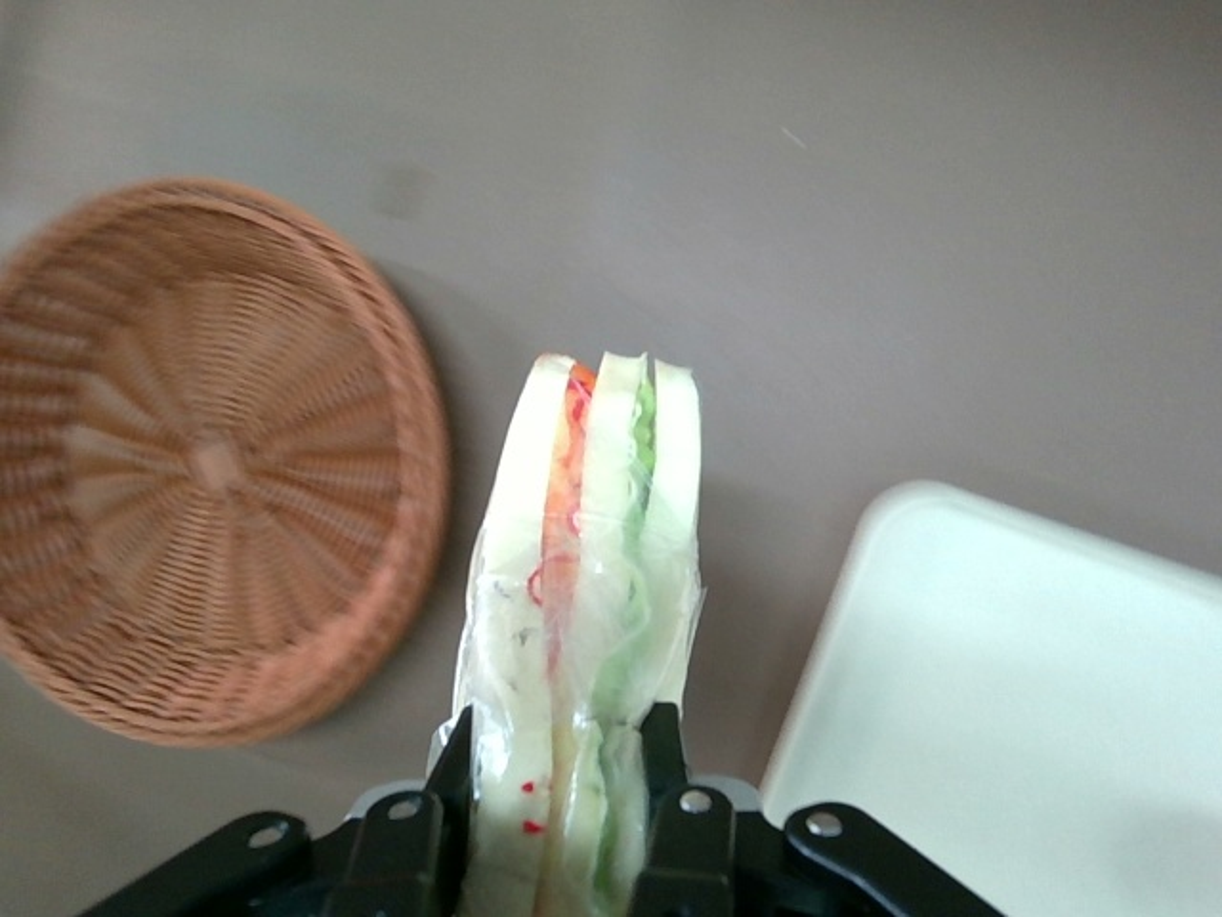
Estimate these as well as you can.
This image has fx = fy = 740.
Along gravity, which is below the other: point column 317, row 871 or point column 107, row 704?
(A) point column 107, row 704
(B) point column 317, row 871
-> (A) point column 107, row 704
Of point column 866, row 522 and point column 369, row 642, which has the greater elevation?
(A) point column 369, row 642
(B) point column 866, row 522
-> (A) point column 369, row 642
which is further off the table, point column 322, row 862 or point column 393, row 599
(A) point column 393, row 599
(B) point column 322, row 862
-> (B) point column 322, row 862
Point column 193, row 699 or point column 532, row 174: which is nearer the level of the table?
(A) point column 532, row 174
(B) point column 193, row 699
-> (A) point column 532, row 174
